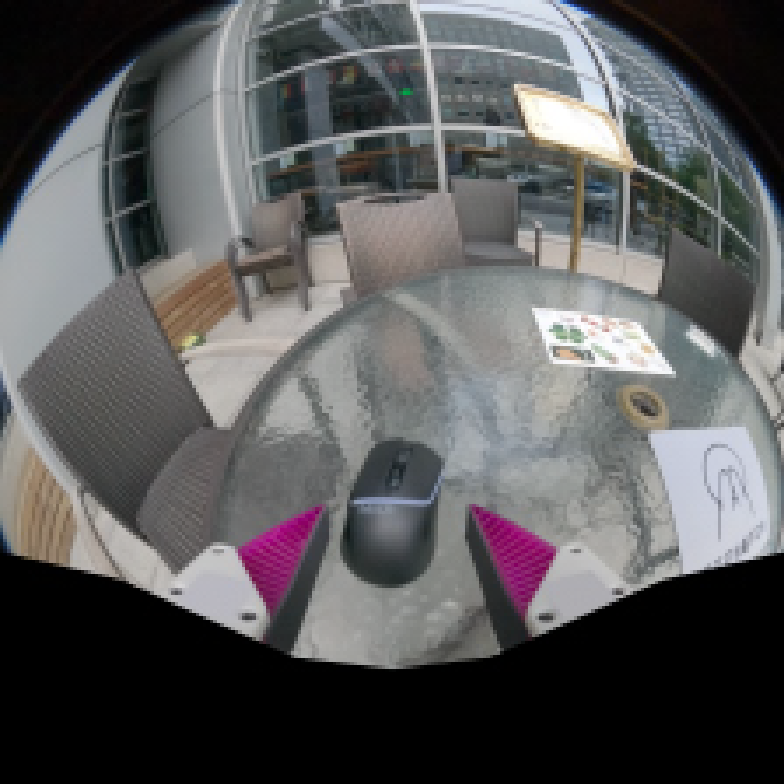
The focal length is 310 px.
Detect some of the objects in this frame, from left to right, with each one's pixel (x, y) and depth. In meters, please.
wooden bench: [197, 302]; 2.194 m
brown wicker chair: [278, 225]; 2.276 m
black computer mouse: [390, 537]; 0.176 m
brown wicker chair: [390, 239]; 1.094 m
brown wicker chair: [488, 211]; 1.945 m
sticker sheet: [572, 337]; 0.375 m
tape roll: [638, 404]; 0.265 m

